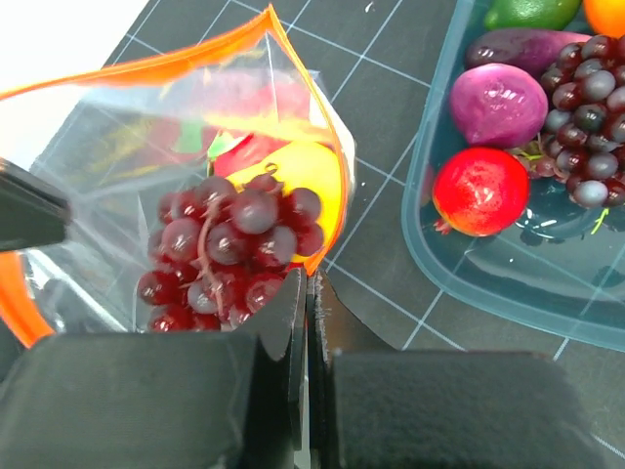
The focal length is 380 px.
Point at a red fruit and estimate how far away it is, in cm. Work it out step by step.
Pixel: (480, 192)
Endpoints: (433, 191), (528, 191)
Apparent size = 528 - 433 = 95 px
Actual size ≈ 7.6 cm
Depth = focal length * actual size / apparent size = 380 * 7.6 / 95 = 30.4 cm
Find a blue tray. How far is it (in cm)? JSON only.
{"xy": [550, 276], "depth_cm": 34.2}
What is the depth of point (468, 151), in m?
0.316
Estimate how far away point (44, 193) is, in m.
0.133
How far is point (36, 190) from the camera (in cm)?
13.1
